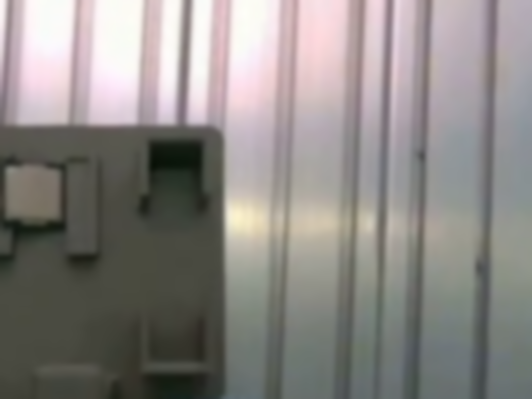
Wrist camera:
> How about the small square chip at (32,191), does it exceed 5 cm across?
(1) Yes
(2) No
2
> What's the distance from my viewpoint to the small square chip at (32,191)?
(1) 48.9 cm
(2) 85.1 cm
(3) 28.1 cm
1
